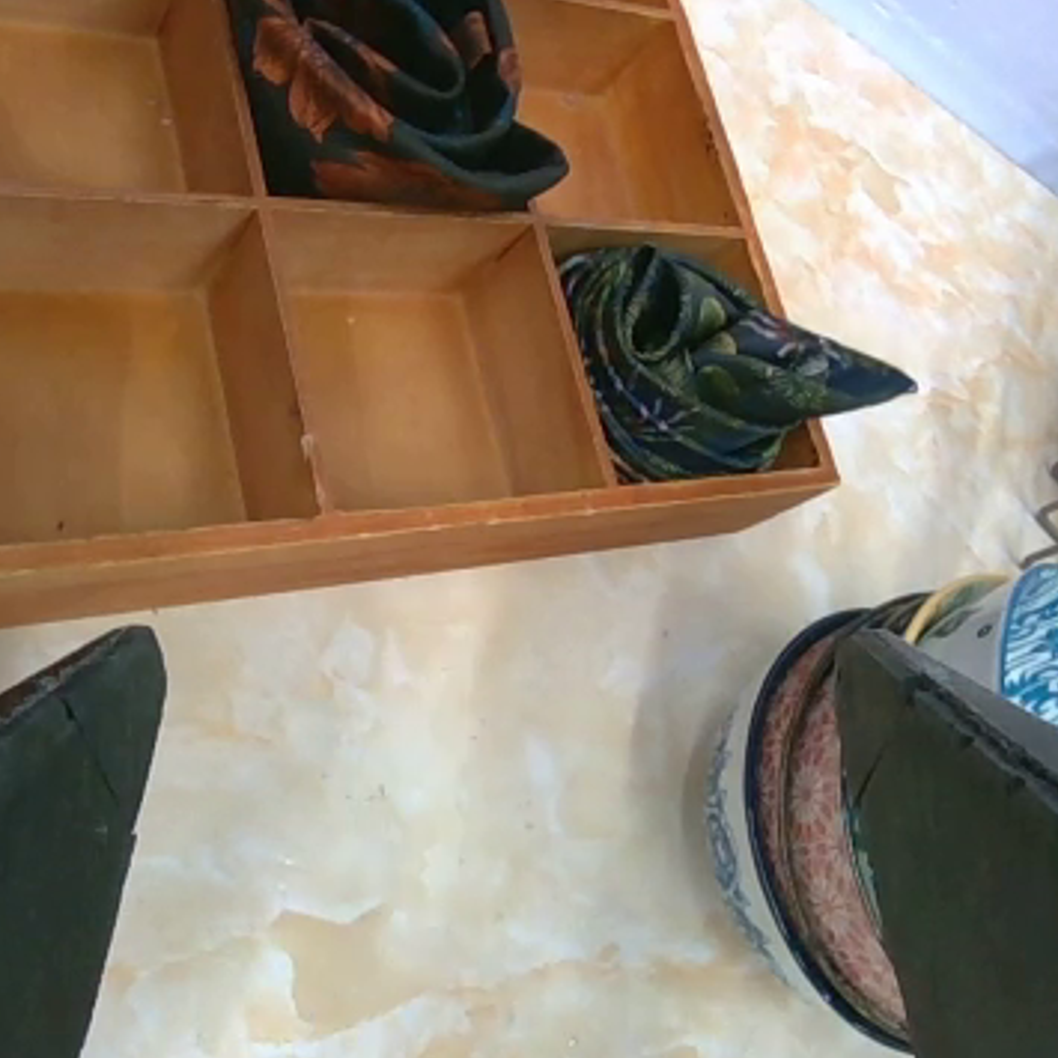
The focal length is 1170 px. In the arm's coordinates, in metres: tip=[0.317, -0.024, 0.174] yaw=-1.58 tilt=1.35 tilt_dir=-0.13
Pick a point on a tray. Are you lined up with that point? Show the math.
Tray: pixel (37, 374)
Where the gripper would land if lowered straight down: (177, 848)
Offset right in the picture: about -0.053 m
Offset up in the picture: about 0.111 m
Picture right, in the arm's axes = (cos(yaw), sin(yaw)) = (cos(-1.58), sin(-1.58)) = (-0.009, -1.000)
Picture up, in the arm's axes = (-sin(yaw), cos(yaw)) = (1.000, -0.009)
Move = offset right * picture right + offset up * picture up = -0.053 * (-0.009, -1.000) + 0.111 * (1.000, -0.009) = (0.111, 0.052) m
New position = tip + move = (0.317, -0.024) + (0.111, 0.052) = (0.428, 0.028) m
Distance to move = sqrt(0.111^2 + 0.052^2) = 0.123 m
Lined up (within 0.02 m)? 0.123 >= 0.02, so no
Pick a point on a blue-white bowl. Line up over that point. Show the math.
Blue-white bowl: pixel (1035, 642)
Where the gripper would land if lowered straight down: (177, 848)
Offset right in the picture: about 0.197 m
Offset up in the picture: about 0.057 m
Picture right, in the arm's axes = (cos(yaw), sin(yaw)) = (cos(-1.58), sin(-1.58)) = (-0.009, -1.000)
Picture up, in the arm's axes = (-sin(yaw), cos(yaw)) = (1.000, -0.009)
Move = offset right * picture right + offset up * picture up = 0.197 * (-0.009, -1.000) + 0.057 * (1.000, -0.009) = (0.055, -0.198) m
New position = tip + move = (0.317, -0.024) + (0.055, -0.198) = (0.372, -0.222) m
Distance to move = sqrt(0.055^2 + (-0.198)^2) = 0.205 m
Lined up to begin with (within 0.02 m)? 0.205 >= 0.02, so no
